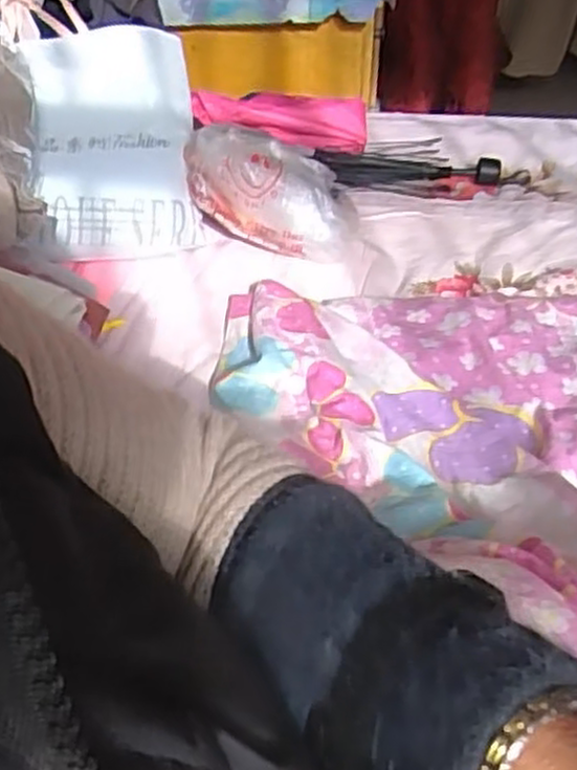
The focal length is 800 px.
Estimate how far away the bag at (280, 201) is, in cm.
97.5
